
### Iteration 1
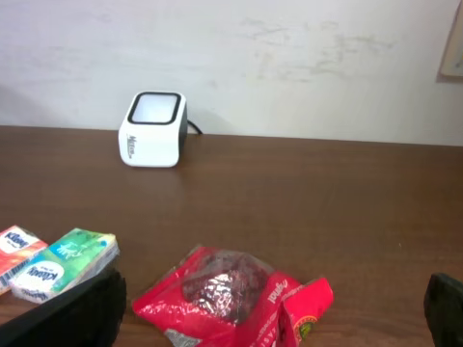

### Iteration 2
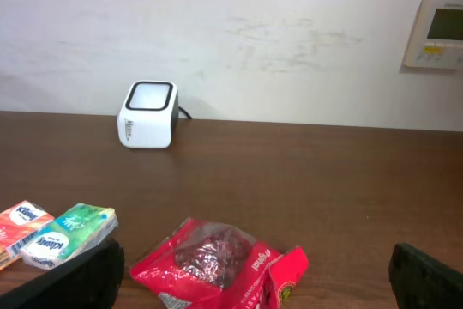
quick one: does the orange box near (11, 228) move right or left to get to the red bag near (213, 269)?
right
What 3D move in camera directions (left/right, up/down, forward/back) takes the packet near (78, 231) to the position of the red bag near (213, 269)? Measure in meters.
right: 0.144; down: 0.024; back: 0.036
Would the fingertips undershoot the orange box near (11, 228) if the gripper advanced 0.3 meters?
No.
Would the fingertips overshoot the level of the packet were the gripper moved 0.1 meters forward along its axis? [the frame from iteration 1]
No.
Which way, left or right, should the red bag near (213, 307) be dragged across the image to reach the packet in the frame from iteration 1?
left
